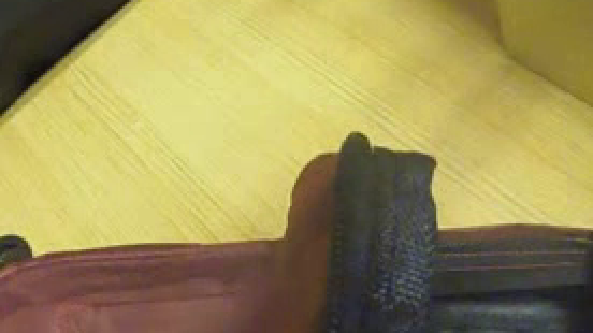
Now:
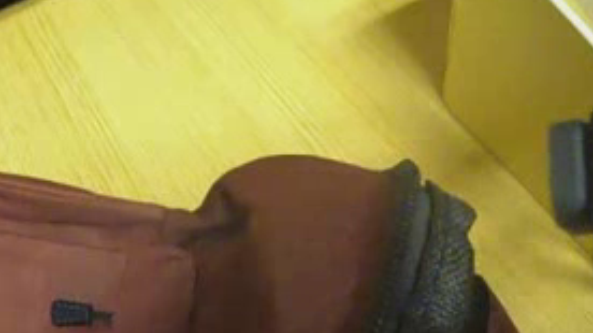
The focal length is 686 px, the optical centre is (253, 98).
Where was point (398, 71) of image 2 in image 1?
[452, 31]
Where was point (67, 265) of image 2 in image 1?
[195, 318]
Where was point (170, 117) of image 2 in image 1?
[241, 137]
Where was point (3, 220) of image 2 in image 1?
[124, 290]
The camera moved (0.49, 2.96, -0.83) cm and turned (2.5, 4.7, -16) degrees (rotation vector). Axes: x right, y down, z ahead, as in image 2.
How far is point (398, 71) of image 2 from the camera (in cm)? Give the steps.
Match in image 1: (452, 31)
Lens distortion: too large to triangulate
Depth ≈ 50.5 cm
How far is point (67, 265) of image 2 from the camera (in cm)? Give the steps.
Match in image 1: (195, 318)
Lens distortion: too large to triangulate
Depth ≈ 33.8 cm
